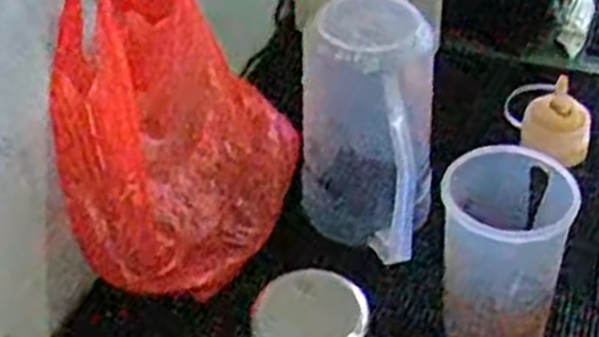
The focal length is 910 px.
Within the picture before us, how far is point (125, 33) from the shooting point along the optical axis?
78.3 cm

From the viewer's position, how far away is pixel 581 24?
3.816 feet

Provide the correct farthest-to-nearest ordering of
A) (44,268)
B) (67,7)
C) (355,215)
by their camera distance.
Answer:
(355,215) → (44,268) → (67,7)

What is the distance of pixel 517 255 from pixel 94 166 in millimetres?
352

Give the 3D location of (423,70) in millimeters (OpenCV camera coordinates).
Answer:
(115, -91, 839)

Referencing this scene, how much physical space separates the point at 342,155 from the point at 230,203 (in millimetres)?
114

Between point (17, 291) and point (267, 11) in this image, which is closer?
point (17, 291)

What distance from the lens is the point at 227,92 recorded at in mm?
904

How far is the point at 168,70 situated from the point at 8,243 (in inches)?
7.89

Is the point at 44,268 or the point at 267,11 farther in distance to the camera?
the point at 267,11

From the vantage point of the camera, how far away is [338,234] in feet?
3.057

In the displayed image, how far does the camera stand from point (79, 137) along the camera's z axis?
775 millimetres

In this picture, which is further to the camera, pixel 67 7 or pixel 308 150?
pixel 308 150

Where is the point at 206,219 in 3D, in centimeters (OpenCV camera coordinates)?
(-8.3, 4.5, 83.1)

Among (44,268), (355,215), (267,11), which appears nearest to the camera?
(44,268)

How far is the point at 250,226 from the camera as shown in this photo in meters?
0.867

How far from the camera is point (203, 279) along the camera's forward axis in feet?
2.670

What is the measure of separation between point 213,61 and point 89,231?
0.654ft

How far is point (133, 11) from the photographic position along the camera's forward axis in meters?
0.797

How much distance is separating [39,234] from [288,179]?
0.249 m

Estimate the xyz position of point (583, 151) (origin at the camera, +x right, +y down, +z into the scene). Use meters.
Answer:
(0.252, -0.014, 0.795)

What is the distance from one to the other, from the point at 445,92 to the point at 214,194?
0.390 m

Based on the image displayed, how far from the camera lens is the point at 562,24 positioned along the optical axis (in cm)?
116.3
